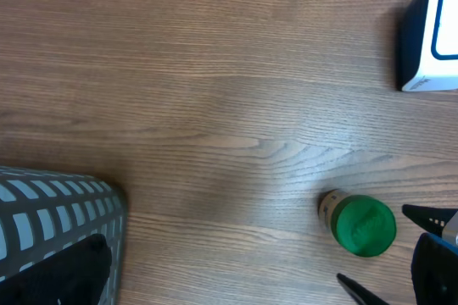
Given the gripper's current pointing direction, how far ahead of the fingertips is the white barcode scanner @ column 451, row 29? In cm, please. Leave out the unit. 27
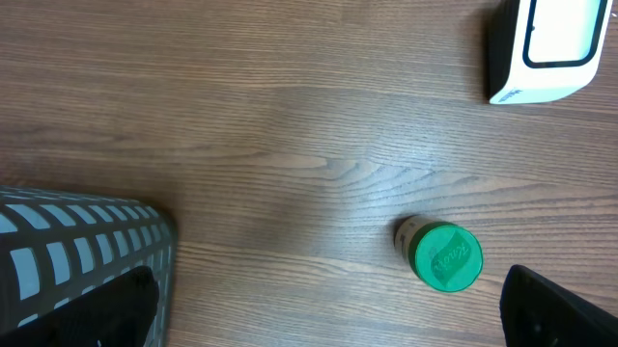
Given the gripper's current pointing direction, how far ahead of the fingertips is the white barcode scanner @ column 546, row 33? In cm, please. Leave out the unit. 27
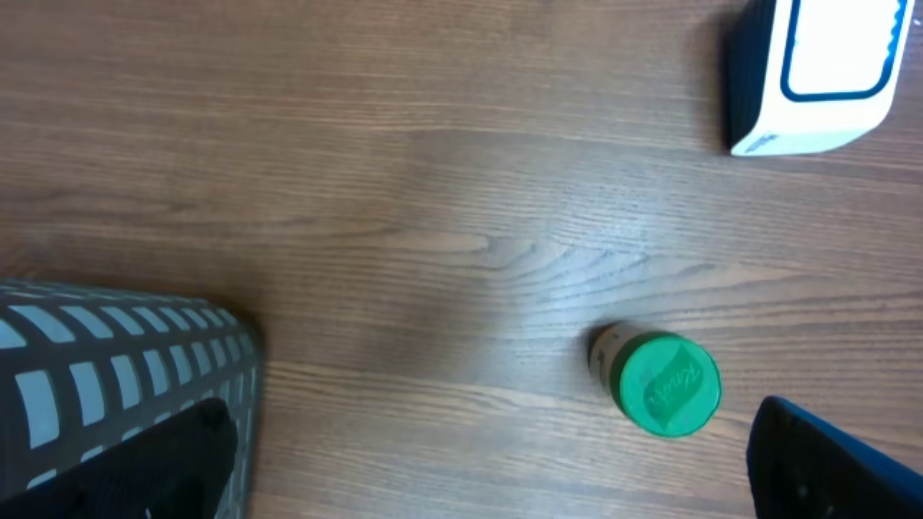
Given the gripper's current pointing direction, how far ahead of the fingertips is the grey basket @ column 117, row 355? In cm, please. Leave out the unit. 9
